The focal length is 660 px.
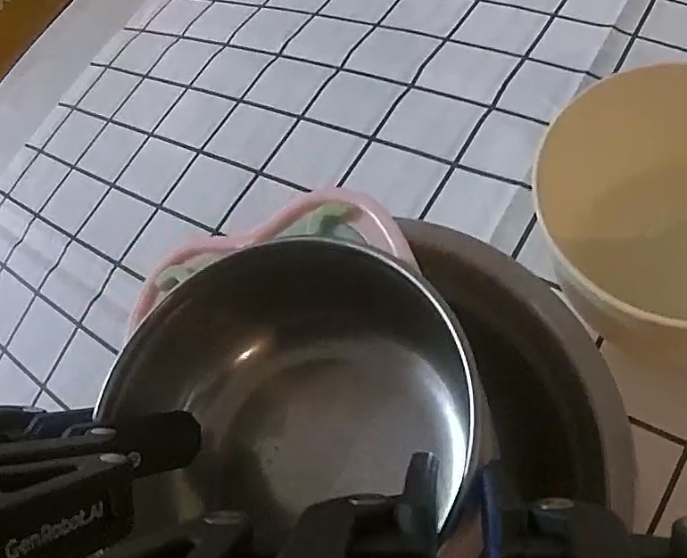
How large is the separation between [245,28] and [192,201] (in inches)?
5.61

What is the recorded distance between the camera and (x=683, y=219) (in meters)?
0.25

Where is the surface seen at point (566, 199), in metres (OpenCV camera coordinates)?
(0.083, -0.031, 0.238)

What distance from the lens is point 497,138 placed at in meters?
0.31

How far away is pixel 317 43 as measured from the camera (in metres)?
0.39

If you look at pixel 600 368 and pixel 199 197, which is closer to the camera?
pixel 600 368

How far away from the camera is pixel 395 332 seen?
0.620 feet

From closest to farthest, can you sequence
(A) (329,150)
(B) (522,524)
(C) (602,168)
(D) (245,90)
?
(B) (522,524) → (C) (602,168) → (A) (329,150) → (D) (245,90)

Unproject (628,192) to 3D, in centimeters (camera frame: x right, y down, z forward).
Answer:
(11.6, -3.7, 25.5)

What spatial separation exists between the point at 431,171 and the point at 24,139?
32.7 cm

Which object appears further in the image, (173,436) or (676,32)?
(676,32)

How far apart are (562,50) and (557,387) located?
212 mm

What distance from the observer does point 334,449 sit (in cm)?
19.2

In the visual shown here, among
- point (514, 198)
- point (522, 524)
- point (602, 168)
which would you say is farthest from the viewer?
point (514, 198)

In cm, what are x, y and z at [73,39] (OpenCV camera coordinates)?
(-23.6, -20.2, 50.8)

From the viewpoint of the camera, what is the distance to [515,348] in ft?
0.66

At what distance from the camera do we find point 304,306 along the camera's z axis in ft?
0.65

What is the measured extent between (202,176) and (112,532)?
9.76 inches

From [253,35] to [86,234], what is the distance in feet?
0.54

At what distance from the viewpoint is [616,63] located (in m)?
0.31

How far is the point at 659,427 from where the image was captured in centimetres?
22.2

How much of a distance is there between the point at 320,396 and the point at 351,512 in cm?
10.5

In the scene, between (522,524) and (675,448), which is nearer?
(522,524)
